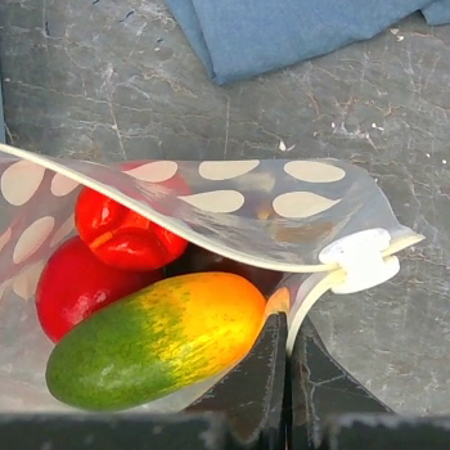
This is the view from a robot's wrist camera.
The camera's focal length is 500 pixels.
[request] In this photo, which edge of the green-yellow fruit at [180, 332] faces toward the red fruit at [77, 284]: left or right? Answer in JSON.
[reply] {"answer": "left"}
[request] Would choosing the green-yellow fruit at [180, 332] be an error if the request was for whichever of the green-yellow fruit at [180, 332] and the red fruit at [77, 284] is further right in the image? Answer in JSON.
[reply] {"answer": "no"}
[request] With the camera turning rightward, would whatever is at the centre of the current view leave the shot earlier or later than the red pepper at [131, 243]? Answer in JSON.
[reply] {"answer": "later"}
